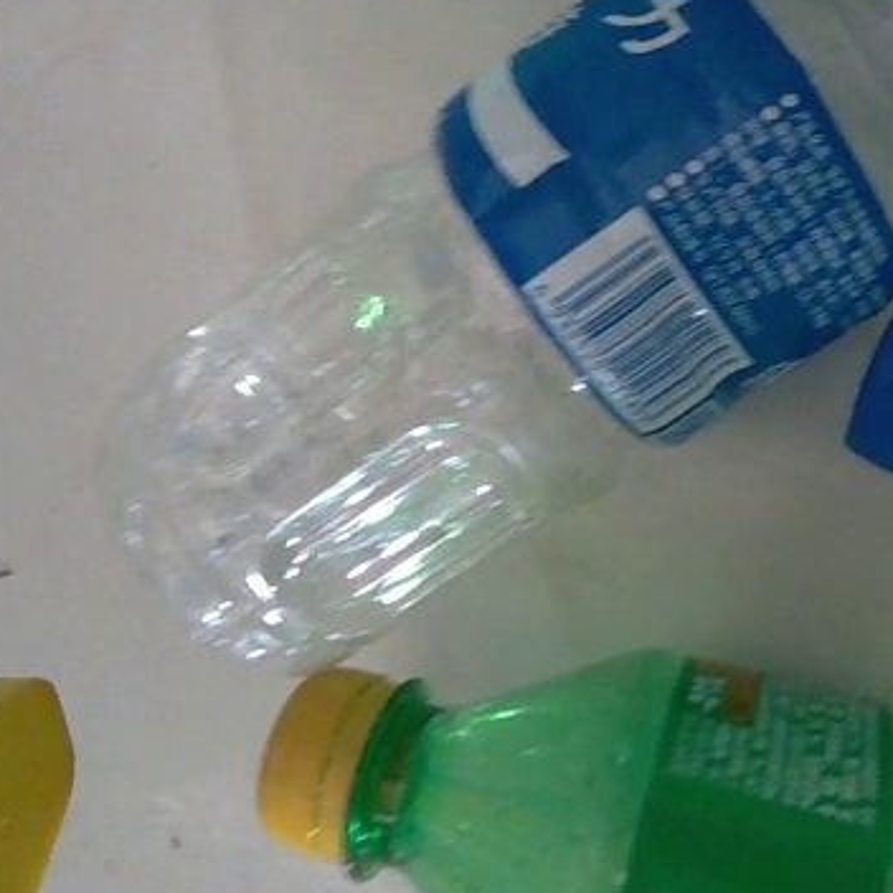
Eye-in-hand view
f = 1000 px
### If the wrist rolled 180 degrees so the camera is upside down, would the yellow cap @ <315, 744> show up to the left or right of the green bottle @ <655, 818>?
right

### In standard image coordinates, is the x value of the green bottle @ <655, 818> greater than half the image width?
yes

